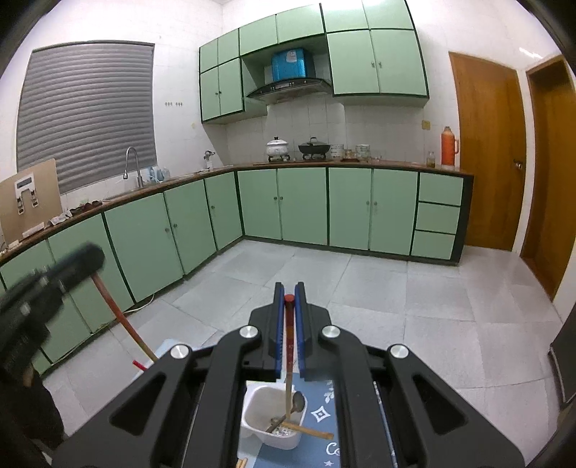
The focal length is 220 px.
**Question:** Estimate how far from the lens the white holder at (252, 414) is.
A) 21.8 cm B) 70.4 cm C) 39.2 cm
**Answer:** A

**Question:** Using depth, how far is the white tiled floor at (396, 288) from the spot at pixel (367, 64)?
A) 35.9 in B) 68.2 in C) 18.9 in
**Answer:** B

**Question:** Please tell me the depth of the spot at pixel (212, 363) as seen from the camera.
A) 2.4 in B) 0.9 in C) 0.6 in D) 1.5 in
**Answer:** A

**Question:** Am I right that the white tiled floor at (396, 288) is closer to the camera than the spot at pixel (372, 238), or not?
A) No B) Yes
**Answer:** B

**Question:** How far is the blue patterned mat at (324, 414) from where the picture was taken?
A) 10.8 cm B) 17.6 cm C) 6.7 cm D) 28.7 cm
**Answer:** D

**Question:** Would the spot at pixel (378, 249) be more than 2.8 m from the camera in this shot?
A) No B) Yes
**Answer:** A

